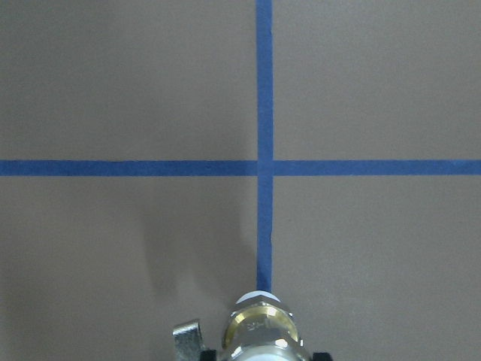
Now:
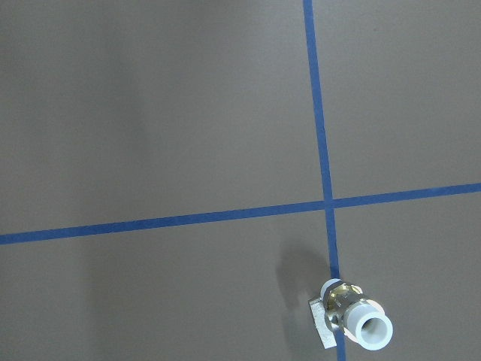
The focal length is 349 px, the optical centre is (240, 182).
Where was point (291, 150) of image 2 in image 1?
[209, 68]
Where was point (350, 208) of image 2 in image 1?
[302, 179]
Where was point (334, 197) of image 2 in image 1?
[274, 157]
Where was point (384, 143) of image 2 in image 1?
[375, 72]
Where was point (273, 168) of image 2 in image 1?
[173, 95]
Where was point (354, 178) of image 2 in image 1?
[314, 128]
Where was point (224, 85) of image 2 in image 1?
out of view
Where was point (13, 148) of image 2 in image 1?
out of view
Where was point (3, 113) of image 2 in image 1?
out of view
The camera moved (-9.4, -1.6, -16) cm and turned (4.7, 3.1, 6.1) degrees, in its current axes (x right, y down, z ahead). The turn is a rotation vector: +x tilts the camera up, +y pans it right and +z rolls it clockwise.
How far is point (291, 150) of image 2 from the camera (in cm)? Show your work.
Match in image 1: (209, 68)
Lens distortion: small
Corrected for the turn = (209, 68) rotated by (-4.7, -3.1, -6.1) degrees = (181, 103)
Disparity in x = 181 - 291 = -110 px
Pixels from centre = 181 - 240 = -59 px
Depth = (focal length * move right - pixels from centre * move ahead) / disparity = (349 * (-9.4) - (-59) * (-16)) / (-110) = (-3280.6 - 944) / (-110) = -4224.6 / (-110) = 38.4 cm
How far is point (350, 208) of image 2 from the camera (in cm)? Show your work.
Match in image 1: (302, 179)
Lens distortion: small
Corrected for the turn = (302, 179) rotated by (-4.7, -3.1, -6.1) degrees = (284, 202)
Disparity in x = 284 - 350 = -66 px
Pixels from centre = 284 - 240 = 44 px
Depth = (focal length * move right - pixels from centre * move ahead) / disparity = (349 * (-9.4) - 44 * (-16)) / (-66) = (-3280.6 - (-704)) / (-66) = -2576.6 / (-66) = 39.0 cm
